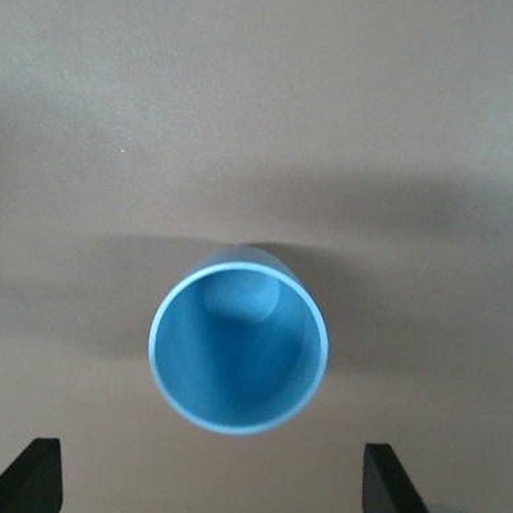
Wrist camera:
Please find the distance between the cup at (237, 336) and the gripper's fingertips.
6.5 in
